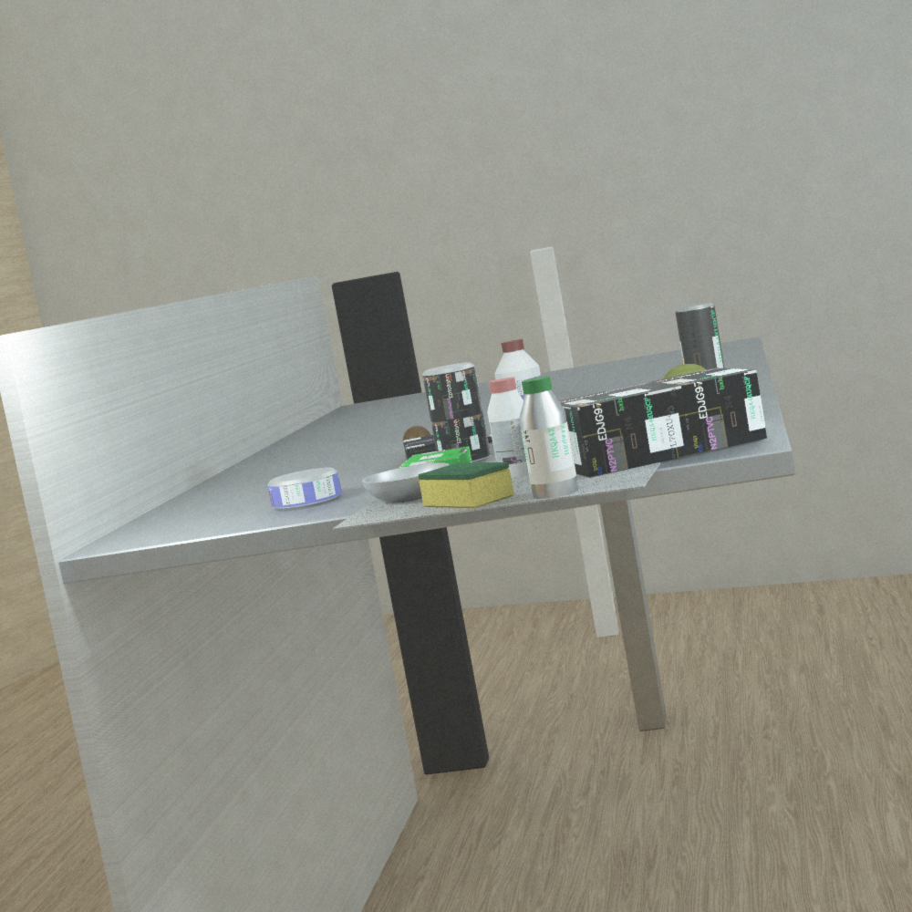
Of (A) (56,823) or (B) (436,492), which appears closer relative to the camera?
(B) (436,492)

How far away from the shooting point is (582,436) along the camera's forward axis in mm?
1696

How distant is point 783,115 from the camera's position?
4.270m

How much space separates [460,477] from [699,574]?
306.1cm

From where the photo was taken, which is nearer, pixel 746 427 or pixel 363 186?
pixel 746 427

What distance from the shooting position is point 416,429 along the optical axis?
216.0 centimetres

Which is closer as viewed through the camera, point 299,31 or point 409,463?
point 409,463

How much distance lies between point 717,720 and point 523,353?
1528 mm

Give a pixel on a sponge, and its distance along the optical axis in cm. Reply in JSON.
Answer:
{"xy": [466, 484], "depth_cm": 164.1}

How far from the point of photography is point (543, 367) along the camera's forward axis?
467.8 cm

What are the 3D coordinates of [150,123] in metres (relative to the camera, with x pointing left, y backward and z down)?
(0.962, -5.044, -1.049)

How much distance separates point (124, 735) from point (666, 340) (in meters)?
2.858

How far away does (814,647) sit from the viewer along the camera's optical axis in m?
3.847

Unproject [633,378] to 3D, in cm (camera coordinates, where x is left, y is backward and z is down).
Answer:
(-29.7, -267.7, -13.1)

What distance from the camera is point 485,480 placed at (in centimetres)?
164.9

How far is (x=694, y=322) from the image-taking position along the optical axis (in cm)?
212.5

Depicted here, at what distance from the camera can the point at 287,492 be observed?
6.128 ft

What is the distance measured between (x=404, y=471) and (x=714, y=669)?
2149 millimetres
